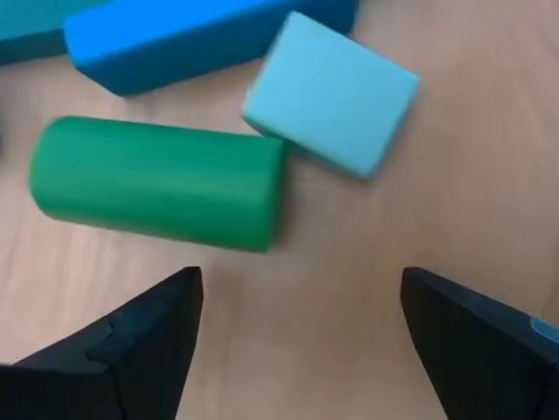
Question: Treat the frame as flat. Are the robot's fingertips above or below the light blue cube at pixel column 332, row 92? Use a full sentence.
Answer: The robot's fingertips appear below the light blue cube at pixel column 332, row 92 in the frame.

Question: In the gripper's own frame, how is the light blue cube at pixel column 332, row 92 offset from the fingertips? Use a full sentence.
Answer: Measured from the fingertips in gripper coordinates, the light blue cube at pixel column 332, row 92 lies 0.7 cm to the right, 5.2 cm up and 0.6 cm forward.

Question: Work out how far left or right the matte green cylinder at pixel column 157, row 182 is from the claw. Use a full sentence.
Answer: The lateral move that lines the hand up with the matte green cylinder at pixel column 157, row 182 is 3.5 cm to the left.

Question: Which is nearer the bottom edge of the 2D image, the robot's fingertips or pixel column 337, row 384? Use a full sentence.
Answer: Pixel column 337, row 384 is nearer the bottom of the 2D image than the robot's fingertips.

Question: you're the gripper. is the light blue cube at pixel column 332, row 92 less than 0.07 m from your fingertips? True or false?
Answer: true

